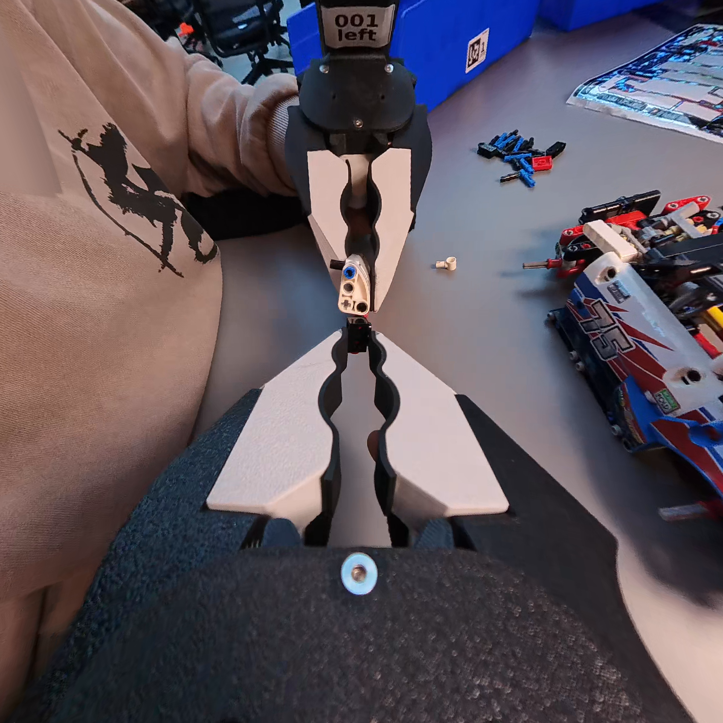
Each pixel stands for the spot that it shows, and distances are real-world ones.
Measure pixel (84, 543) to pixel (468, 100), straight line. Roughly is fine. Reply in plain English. It comes to 57 cm.
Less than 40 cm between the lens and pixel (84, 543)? Yes.
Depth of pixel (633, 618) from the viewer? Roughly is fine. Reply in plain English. Its depth is about 13 cm.
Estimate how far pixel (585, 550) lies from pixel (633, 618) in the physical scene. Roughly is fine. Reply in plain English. My estimate is 13 cm.
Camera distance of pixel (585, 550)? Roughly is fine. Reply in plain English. 6 cm from the camera.
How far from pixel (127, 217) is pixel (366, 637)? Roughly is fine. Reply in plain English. About 29 cm, straight-line.
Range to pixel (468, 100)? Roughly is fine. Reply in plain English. About 39 cm from the camera.
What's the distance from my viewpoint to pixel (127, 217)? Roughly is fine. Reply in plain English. About 22 cm.
